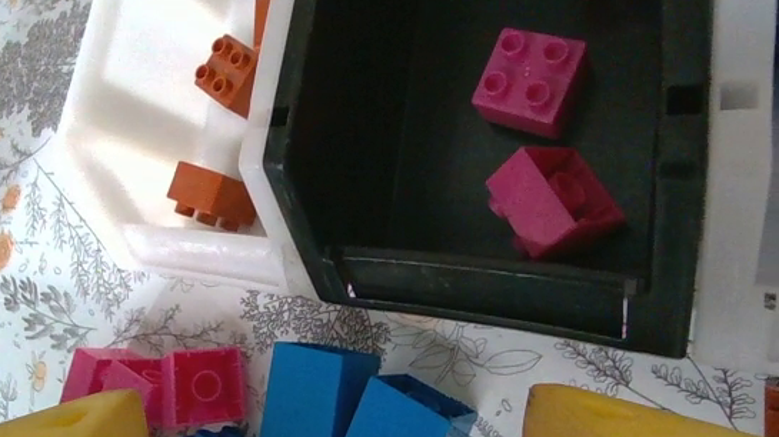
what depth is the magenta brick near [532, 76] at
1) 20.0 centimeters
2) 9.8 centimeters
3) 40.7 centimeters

1) 20.0 centimeters

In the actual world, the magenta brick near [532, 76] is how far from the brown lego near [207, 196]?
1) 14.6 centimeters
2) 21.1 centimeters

1) 14.6 centimeters

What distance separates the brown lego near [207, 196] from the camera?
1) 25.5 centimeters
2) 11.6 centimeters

1) 25.5 centimeters

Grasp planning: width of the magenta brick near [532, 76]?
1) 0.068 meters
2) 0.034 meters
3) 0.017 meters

2) 0.034 meters

